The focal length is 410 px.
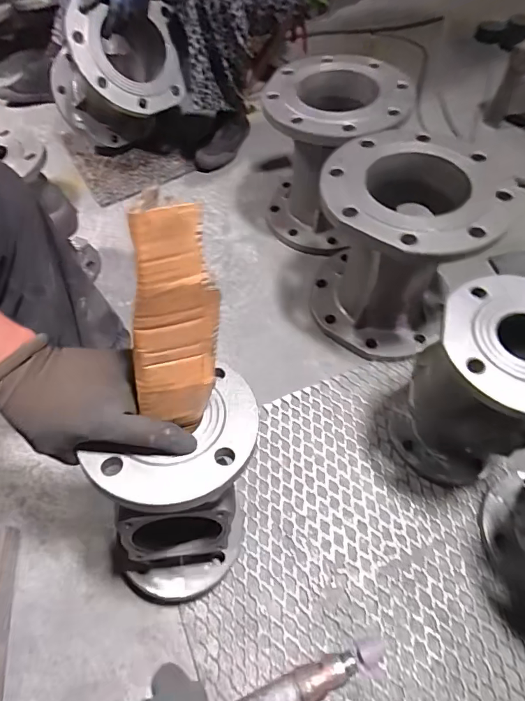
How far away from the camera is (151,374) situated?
36.0 cm

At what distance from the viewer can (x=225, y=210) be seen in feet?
3.509

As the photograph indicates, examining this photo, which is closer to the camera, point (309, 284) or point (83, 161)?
point (309, 284)

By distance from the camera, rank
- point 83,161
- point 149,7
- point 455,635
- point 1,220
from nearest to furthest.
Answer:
point 1,220 < point 455,635 < point 149,7 < point 83,161

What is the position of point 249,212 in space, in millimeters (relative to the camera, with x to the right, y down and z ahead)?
(-34, -355, 1039)

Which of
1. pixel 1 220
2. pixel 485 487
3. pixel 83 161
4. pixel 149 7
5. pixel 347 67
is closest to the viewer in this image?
pixel 1 220

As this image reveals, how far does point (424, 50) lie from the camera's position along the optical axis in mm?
1251

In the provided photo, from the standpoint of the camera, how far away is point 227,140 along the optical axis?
42.84 inches

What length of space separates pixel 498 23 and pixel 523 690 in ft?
4.966

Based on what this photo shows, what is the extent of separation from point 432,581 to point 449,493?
128mm

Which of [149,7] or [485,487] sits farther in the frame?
[149,7]

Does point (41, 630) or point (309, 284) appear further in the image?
point (309, 284)

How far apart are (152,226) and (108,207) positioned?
0.914 meters

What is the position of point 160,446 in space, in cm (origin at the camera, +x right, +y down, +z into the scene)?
(-9.2, 8.5, 37.3)

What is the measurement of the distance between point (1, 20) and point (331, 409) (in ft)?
5.418

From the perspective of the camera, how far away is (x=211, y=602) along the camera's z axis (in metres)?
0.607

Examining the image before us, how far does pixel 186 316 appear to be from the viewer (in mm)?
347

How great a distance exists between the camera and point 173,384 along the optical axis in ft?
1.229

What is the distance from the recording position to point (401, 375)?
2.545 ft

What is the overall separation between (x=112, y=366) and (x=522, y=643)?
63.5 centimetres

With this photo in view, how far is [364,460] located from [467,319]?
32.1 centimetres

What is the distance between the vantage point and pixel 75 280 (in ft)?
1.740

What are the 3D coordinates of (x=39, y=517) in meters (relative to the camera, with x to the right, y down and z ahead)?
(-0.366, 0.271, 0.681)
